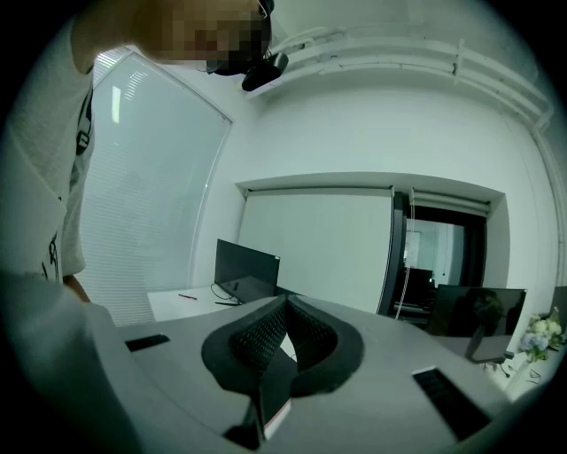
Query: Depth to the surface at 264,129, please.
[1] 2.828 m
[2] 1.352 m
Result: [2] 1.352 m
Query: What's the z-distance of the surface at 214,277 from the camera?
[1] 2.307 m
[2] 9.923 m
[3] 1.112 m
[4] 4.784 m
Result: [3] 1.112 m
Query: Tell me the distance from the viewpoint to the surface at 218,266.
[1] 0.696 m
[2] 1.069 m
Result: [2] 1.069 m
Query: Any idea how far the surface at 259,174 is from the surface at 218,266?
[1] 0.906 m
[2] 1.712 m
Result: [1] 0.906 m
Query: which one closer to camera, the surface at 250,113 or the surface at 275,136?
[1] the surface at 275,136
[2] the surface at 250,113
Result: [1] the surface at 275,136
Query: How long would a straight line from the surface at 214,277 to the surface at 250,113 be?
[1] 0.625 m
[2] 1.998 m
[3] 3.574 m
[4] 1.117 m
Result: [2] 1.998 m
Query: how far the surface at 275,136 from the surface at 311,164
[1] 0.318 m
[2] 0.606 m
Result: [2] 0.606 m
